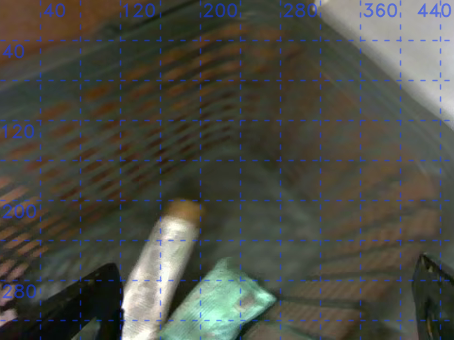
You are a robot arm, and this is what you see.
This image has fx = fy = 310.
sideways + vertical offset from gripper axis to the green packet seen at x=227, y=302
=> Left: 3.8cm, down: 22.0cm.
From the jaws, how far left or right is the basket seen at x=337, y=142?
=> Right: 8.1cm.
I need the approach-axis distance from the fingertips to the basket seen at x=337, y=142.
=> Around 23.6cm.
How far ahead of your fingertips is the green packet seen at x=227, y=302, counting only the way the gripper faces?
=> Around 17.9cm.
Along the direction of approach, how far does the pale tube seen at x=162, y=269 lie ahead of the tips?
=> Around 18.5cm.
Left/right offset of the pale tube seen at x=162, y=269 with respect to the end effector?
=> Left: 10.9cm.
